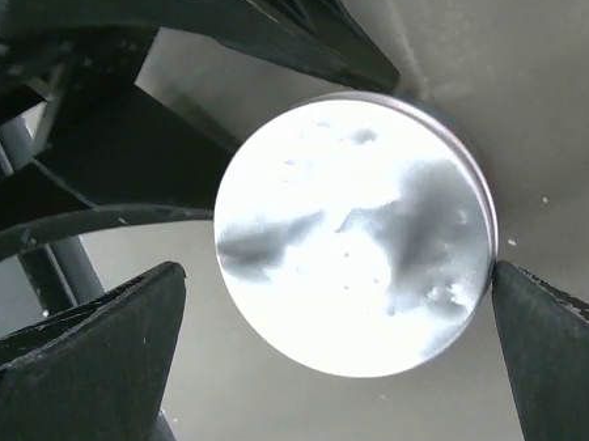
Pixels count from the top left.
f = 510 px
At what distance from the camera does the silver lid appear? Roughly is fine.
14 centimetres
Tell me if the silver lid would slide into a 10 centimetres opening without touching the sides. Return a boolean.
true
